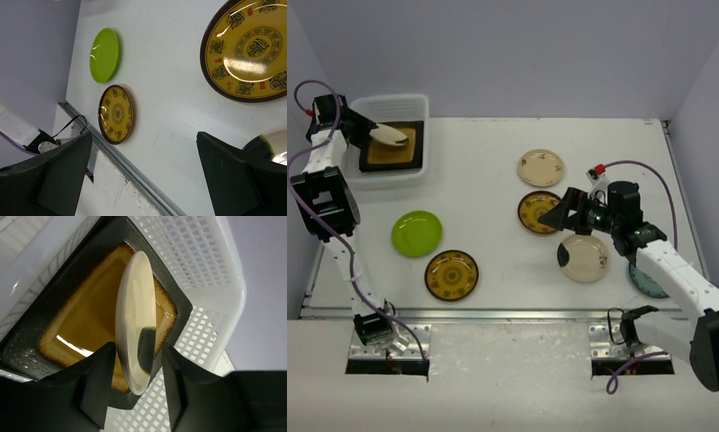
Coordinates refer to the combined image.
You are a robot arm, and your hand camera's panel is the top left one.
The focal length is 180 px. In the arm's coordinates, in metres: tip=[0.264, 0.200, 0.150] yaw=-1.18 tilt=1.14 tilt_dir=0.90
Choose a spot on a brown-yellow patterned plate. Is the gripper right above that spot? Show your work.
Brown-yellow patterned plate: pixel (247, 49)
Where the gripper would land: (224, 130)
Offset right in the image ≈ 0.038 m
Offset up in the image ≈ 0.110 m
Image right, in the arm's axes = (cos(yaw), sin(yaw)) = (cos(-1.18), sin(-1.18)) = (0.381, -0.925)
Image up, in the arm's axes = (-sin(yaw), cos(yaw)) = (0.925, 0.381)
Move = offset right × image right + offset up × image up = 0.038 × (0.381, -0.925) + 0.110 × (0.925, 0.381) = (0.116, 0.007) m
Target = tip + move = (0.264, 0.200) + (0.116, 0.007) = (0.380, 0.207) m
Length of the move = √(0.116² + 0.007²) = 0.116 m
Lined up (within 0.02 m)? 0.116 ≥ 0.02, so no
